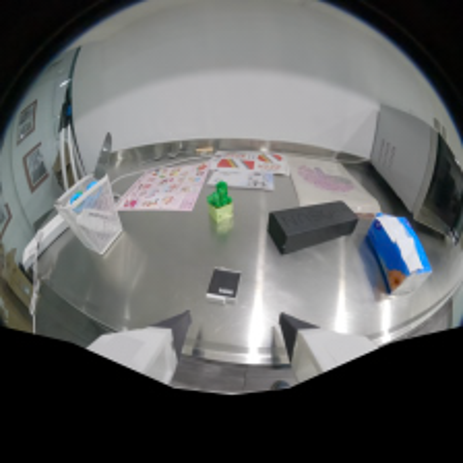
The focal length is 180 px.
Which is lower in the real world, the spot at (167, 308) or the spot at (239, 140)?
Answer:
The spot at (167, 308) is lower.
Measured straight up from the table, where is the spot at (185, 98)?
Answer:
It's 20.5 cm up.
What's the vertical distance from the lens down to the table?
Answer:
The camera is at 20.0 cm.
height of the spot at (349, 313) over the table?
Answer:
It's 0.0 cm up.
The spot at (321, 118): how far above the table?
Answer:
It's 15.3 cm up.
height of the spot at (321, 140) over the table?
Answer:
Its height is 7.0 cm.
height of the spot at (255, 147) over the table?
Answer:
Its height is 1.5 cm.
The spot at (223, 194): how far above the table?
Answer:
Its height is 4.8 cm.
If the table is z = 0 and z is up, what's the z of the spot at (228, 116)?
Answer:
It's 12.3 cm up.
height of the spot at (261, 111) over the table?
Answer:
It's 14.6 cm up.
